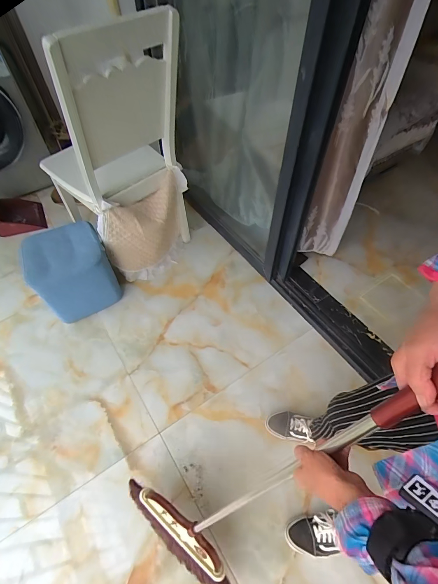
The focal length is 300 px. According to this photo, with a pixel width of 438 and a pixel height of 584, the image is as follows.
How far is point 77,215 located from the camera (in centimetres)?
147.8

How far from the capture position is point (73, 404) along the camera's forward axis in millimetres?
1069

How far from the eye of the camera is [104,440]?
1023 millimetres

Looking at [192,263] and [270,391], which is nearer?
[270,391]

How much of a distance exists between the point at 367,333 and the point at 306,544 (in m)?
0.757

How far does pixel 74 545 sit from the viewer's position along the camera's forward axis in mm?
844

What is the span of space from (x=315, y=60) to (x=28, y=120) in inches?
62.81

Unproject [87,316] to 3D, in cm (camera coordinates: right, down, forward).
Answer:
(-57.4, 10.7, 130.0)

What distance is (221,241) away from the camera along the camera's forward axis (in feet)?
5.147

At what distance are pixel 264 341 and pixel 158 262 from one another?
61.4cm

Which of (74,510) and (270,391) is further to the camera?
(270,391)

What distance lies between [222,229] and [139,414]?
964mm

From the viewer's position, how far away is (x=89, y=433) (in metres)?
1.048

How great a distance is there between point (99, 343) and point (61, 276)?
31.2 cm

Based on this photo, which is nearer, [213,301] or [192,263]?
[213,301]

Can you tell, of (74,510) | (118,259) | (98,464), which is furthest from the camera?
(118,259)

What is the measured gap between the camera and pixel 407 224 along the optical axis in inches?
67.42

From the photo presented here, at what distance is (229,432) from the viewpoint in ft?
3.372

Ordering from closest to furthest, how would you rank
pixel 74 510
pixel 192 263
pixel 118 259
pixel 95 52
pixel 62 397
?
pixel 95 52 < pixel 74 510 < pixel 62 397 < pixel 118 259 < pixel 192 263

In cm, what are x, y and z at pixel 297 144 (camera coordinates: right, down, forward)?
(25.3, -47.7, 97.7)

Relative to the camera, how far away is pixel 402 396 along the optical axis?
32.2cm

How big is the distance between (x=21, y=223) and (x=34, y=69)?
1122 mm

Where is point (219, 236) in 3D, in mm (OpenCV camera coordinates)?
(3, -291, 1576)
